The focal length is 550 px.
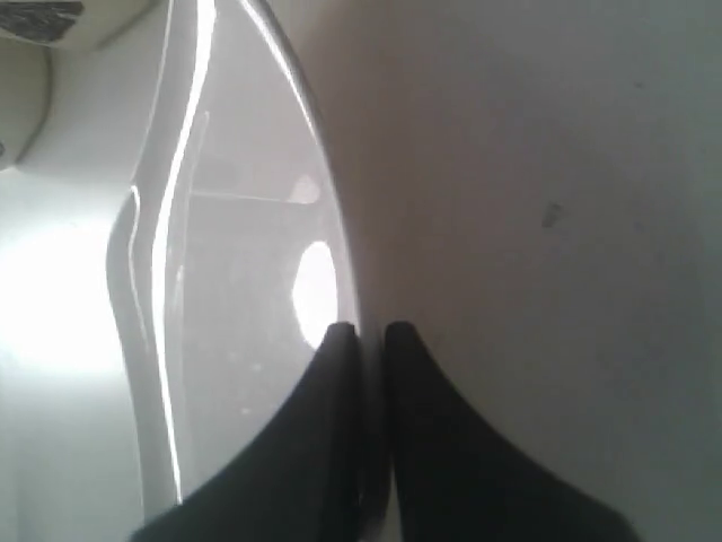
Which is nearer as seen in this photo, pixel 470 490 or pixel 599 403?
pixel 470 490

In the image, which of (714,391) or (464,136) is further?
(464,136)

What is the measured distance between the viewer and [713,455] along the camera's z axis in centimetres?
13.6

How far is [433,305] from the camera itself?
0.196 metres

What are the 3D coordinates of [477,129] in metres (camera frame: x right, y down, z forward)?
(0.041, -0.042, 0.195)

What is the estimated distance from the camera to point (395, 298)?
20.9 centimetres

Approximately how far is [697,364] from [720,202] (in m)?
0.041

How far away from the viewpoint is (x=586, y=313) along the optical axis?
0.528ft

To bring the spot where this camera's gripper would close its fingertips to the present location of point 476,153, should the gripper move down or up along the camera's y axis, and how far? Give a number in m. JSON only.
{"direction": "up", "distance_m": 0.065}

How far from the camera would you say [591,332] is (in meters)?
0.159

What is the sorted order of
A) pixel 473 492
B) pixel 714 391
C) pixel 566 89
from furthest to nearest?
1. pixel 566 89
2. pixel 714 391
3. pixel 473 492

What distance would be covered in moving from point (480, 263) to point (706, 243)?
6.5 centimetres

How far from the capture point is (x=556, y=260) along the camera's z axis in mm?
169

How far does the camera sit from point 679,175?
5.93 inches

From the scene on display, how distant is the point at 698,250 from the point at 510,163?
0.062m

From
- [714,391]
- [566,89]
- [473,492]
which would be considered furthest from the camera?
[566,89]

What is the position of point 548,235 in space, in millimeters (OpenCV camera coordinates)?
(58, -4, 172)

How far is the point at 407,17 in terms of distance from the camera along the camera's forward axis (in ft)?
0.742

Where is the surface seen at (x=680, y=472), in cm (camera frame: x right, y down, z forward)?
(8.0, 5.6, 14.0)

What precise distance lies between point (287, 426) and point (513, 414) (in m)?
0.105

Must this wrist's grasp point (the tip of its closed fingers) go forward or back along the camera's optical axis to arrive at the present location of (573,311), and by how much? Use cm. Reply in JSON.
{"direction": "forward", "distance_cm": 4.3}

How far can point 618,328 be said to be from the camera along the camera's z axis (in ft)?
0.507

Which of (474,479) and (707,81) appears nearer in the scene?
(474,479)

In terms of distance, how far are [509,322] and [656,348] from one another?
0.042 m

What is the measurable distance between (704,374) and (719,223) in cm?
3.8

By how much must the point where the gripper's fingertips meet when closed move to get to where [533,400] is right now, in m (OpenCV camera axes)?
(0.052, 0.013, 0.047)

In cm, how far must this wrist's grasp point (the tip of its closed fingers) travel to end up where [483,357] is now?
7.3
